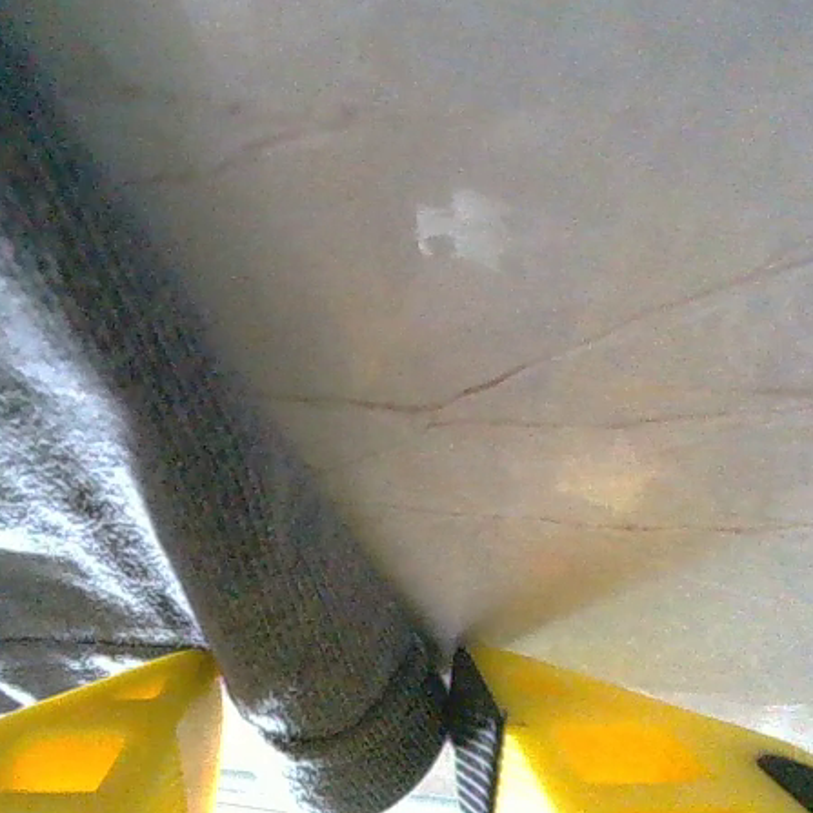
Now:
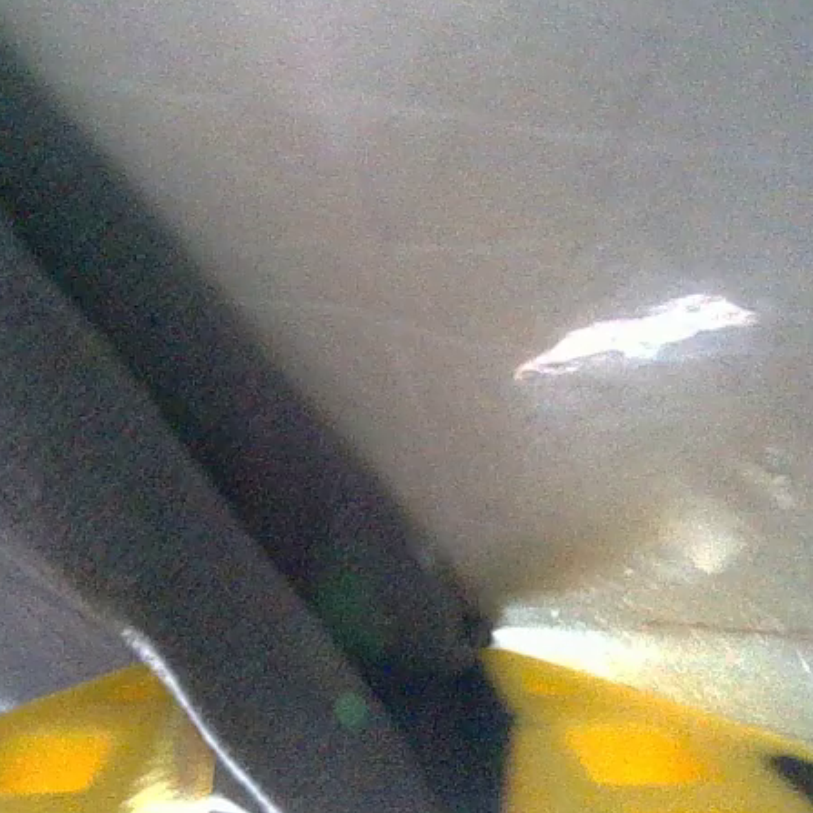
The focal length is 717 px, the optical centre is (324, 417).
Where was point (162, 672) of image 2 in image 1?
moved
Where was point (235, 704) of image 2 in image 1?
moved
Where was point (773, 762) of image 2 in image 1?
on the gripper
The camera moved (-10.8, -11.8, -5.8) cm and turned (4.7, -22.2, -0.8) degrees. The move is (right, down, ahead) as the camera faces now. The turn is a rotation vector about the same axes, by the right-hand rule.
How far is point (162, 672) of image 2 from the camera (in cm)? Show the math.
In image 1: it moved, so can't triangulate
Depth by eye ≈ 7.2 cm
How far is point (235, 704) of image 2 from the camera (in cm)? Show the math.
In image 1: it moved, so can't triangulate
Depth by eye ≈ 7.2 cm
